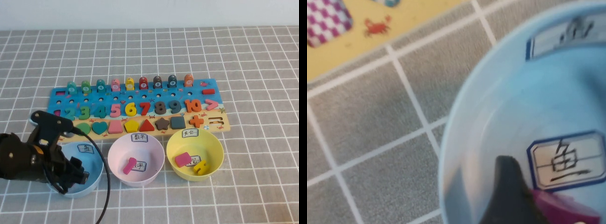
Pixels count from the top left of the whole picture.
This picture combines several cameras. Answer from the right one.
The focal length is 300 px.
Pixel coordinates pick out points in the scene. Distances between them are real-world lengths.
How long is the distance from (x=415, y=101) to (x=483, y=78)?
0.161 ft

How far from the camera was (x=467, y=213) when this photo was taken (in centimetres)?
12.7

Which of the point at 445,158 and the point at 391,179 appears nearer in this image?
the point at 445,158

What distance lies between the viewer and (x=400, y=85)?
148 mm

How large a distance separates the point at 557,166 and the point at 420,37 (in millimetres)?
91

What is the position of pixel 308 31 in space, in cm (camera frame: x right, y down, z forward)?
(-7.0, -3.8, 14.5)

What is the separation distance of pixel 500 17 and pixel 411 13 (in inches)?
1.69

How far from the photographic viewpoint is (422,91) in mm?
148

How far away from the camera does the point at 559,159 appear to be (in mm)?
143

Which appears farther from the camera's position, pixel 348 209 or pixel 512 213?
pixel 348 209

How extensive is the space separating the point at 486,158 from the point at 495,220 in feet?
0.25

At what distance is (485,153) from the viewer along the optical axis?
143mm

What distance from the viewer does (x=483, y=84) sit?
11.5 cm

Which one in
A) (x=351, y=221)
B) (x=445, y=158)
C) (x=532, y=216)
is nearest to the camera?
(x=532, y=216)

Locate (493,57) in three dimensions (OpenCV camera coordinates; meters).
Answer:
(0.013, -0.019, 0.103)

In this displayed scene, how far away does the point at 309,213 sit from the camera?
14.4 cm

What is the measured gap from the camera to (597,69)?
0.453 ft
